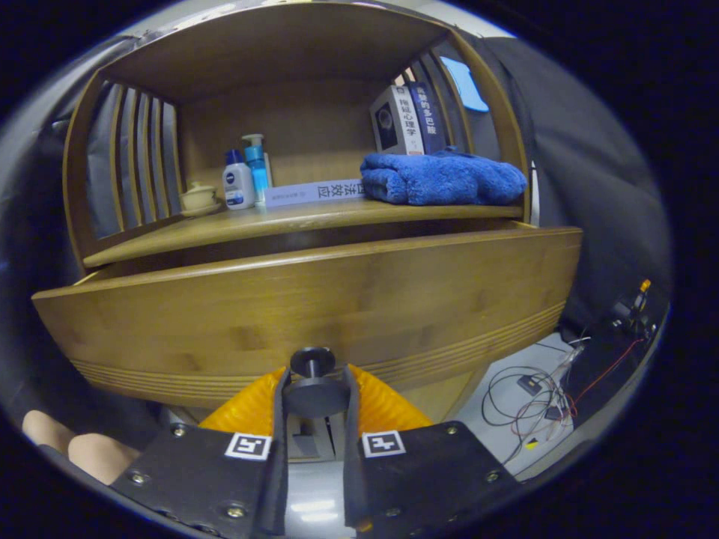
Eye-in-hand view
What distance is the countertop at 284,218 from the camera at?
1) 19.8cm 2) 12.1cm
1
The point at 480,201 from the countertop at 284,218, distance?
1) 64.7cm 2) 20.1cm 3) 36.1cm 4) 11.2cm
2
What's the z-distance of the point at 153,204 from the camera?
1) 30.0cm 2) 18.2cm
1
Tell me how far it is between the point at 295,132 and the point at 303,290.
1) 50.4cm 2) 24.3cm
1
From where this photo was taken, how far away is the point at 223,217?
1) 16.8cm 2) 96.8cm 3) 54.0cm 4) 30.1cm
4
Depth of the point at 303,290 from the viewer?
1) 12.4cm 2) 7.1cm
1
